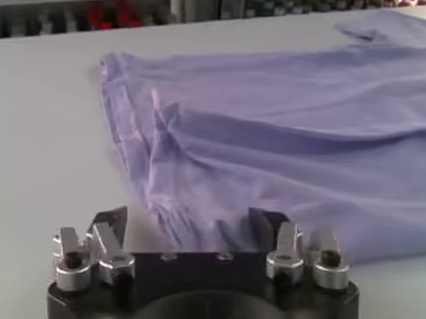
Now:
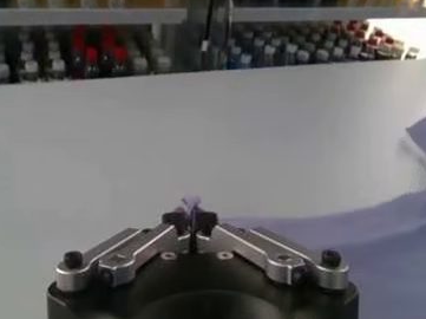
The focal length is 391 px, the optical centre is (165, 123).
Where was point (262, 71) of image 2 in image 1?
[262, 19]
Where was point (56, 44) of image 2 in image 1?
[73, 22]
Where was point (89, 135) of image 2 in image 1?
[74, 74]
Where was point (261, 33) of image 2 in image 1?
[282, 2]
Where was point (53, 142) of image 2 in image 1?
[39, 80]
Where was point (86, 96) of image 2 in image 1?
[78, 44]
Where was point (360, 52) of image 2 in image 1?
hidden
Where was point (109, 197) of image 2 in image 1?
[84, 123]
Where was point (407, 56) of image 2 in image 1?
out of view
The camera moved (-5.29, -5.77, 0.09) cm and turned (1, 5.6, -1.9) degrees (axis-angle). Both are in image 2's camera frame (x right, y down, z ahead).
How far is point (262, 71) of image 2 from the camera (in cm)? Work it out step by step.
Match in image 1: (262, 19)
Lens distortion: small
With the camera's turn undone = (262, 19) rotated by (-1, -5.6, 1.9) degrees = (225, 31)
Disparity in y = 31 - 71 = -40 px
Pixels from centre = 31 - 123 = -92 px
Depth = (focal length · move down - pixels from centre · move ahead) / disparity = (391 · (-5.77) - (-92) · 0.09) / (-40) = (-2256.07 - (-8.28)) / (-40) = -2247.79 / (-40) = 56.2 cm
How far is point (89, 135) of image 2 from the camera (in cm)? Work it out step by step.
Match in image 1: (74, 74)
Lens distortion: small
With the camera's turn undone = (74, 74) rotated by (-1, -5.6, 1.9) degrees = (35, 76)
Disparity in y = 76 - 135 = -59 px
Pixels from centre = 76 - 123 = -47 px
Depth = (focal length · move down - pixels from centre · move ahead) / disparity = (391 · (-5.77) - (-47) · 0.09) / (-59) = (-2256.07 - (-4.23)) / (-59) = -2251.84 / (-59) = 38.2 cm
